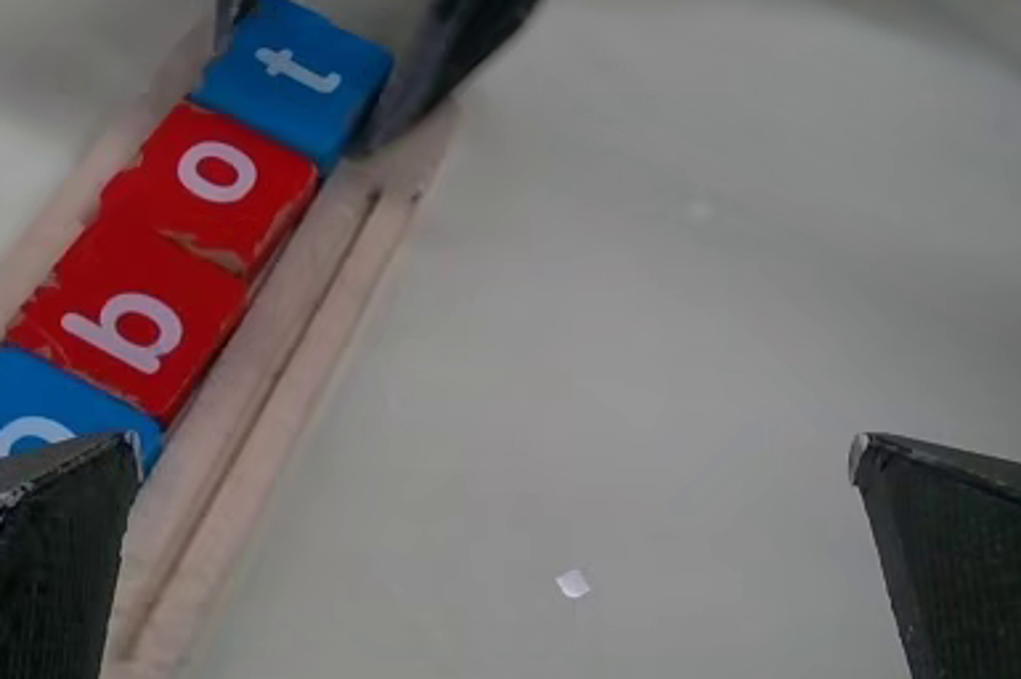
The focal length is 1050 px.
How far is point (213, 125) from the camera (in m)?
0.200
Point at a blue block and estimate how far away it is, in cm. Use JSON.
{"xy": [293, 78], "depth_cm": 20.7}
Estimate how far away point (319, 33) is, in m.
0.213
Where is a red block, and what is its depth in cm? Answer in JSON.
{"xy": [205, 184], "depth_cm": 19.3}
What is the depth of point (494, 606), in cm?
17.5
